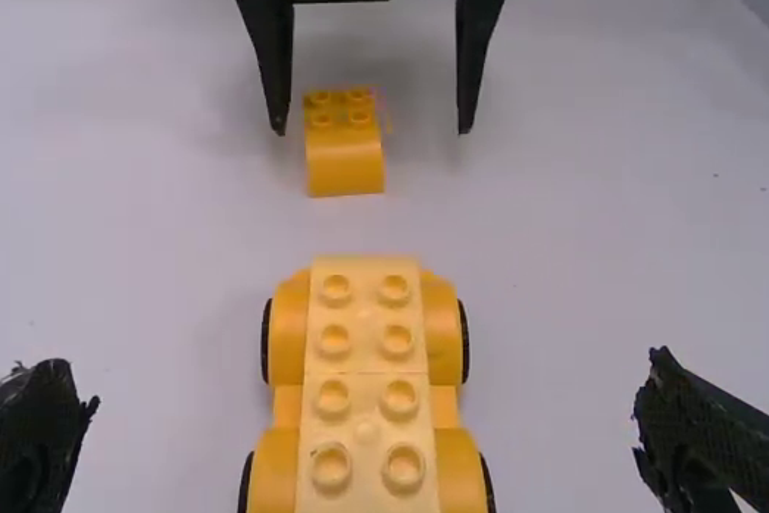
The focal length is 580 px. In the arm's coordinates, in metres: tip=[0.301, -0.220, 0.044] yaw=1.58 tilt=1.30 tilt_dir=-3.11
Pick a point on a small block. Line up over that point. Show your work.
Small block: pixel (344, 166)
Spot straight below the gripper: (368, 497)
Offset right in the picture ≈ -0.009 m
Offset up in the picture ≈ 0.136 m
Picture right, in the arm's axes = (cos(yaw), sin(yaw)) = (cos(1.58), sin(1.58)) = (-0.009, 1.000)
Picture up, in the arm's axes = (-sin(yaw), cos(yaw)) = (-1.000, -0.009)
Move = offset right × picture right + offset up × picture up = -0.009 × (-0.009, 1.000) + 0.136 × (-1.000, -0.009) = (-0.136, -0.010) m
Target = tip + move = (0.301, -0.220) + (-0.136, -0.010) = (0.165, -0.230) m
Distance to move = √((-0.136)² + (-0.010)²) = 0.136 m
Lined up already (within 0.02 m)? 0.136 ≥ 0.02, so no
